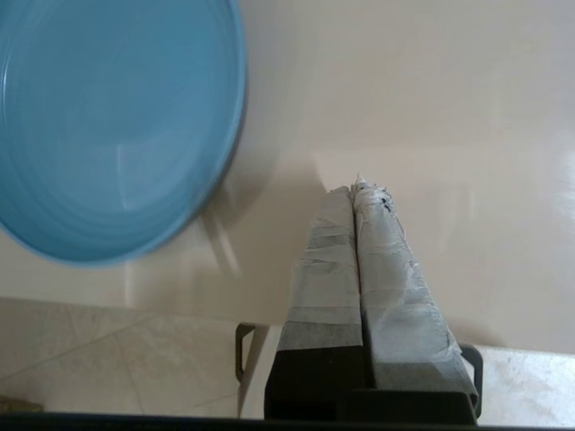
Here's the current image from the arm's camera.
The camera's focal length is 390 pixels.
### quick check: pixel (332, 70) or pixel (315, 359) closer to cam?
pixel (315, 359)

### quick check: pixel (54, 316) or pixel (26, 197) closer to cam?
pixel (26, 197)

### quick check: pixel (257, 154) or pixel (453, 238) closer to cam?
pixel (453, 238)

### Would you say pixel (236, 29) sits under 30 centimeters away from the camera? Reply YES or NO.
YES

